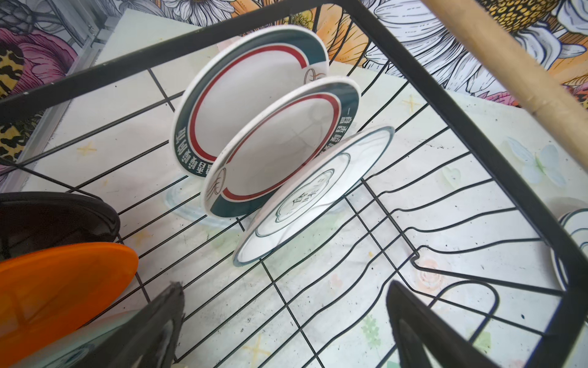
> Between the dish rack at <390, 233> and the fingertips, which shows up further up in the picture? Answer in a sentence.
The dish rack at <390, 233> is further up in the picture.
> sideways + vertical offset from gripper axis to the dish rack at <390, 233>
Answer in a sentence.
Aligning the claw with the dish rack at <390, 233> in the tool frame takes 152 mm to the right and 110 mm down.
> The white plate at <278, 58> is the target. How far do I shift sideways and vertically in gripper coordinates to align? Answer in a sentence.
In the gripper's own frame, pointing the fingers straight at the white plate at <278, 58> calls for a shift of 4 mm to the left and 93 mm up.
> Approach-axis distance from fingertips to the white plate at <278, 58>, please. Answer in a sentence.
The gripper's remaining advance to be level with the white plate at <278, 58> is 130 mm.
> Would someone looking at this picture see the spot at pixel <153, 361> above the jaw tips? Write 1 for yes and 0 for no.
0.
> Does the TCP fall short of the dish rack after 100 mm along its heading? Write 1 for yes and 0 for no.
1
